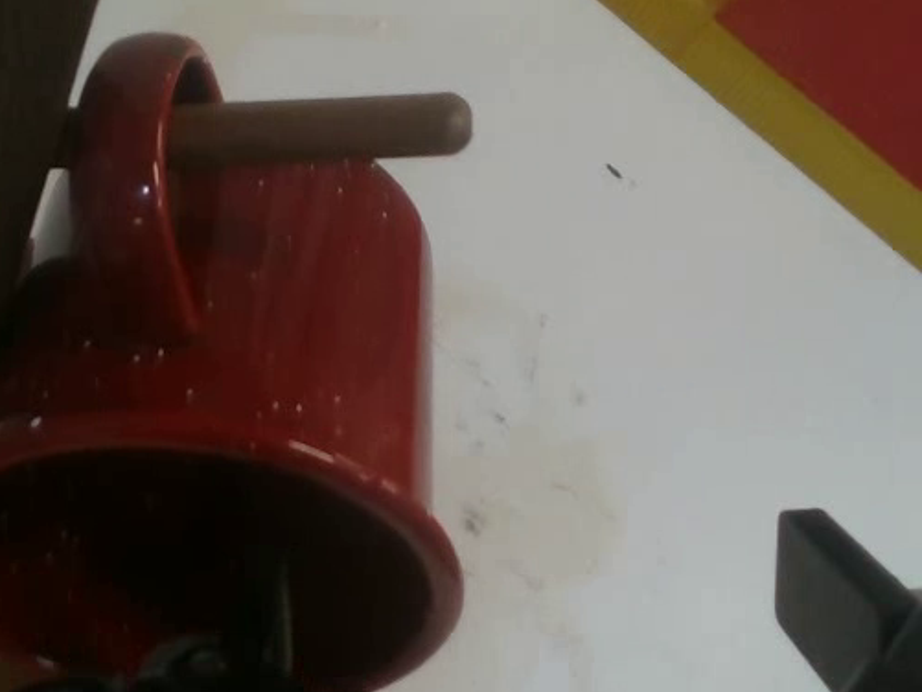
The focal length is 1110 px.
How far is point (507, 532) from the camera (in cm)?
34.7
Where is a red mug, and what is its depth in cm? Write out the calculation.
Position in the image: (208, 385)
Endpoints: (12, 314), (425, 490)
Size in the image = √((425 − 12)² + (490 − 314)²) = 449 px
Physical size ≈ 7.8 cm
Distance from the camera = focal length × physical size / size in the image = 1110 × 7.8 / 449 = 19.3 cm
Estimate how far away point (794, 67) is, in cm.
78.2
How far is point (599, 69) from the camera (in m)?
0.51
